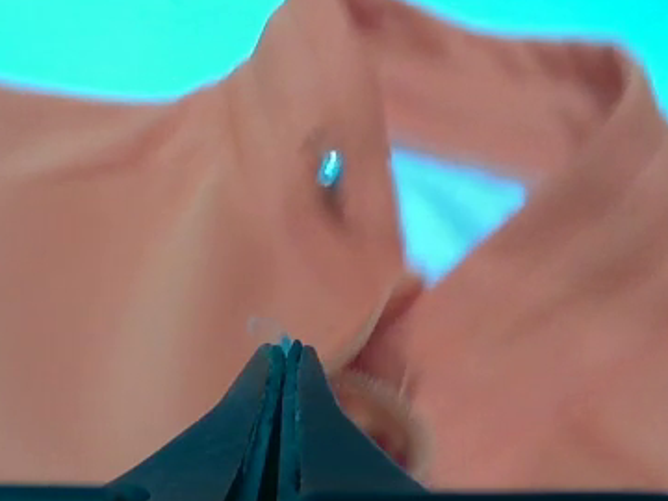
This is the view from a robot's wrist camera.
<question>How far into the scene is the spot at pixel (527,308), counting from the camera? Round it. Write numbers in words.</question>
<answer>twenty-seven centimetres</answer>
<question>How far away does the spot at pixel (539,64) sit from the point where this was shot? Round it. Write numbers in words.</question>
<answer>thirty-four centimetres</answer>
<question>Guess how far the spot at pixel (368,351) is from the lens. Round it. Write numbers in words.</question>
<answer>twenty-six centimetres</answer>
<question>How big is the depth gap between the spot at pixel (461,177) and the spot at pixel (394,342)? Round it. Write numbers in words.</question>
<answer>six centimetres</answer>
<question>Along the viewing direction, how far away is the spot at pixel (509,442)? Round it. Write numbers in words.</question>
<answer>twenty-five centimetres</answer>
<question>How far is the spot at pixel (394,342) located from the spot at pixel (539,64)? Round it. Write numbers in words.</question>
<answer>sixteen centimetres</answer>
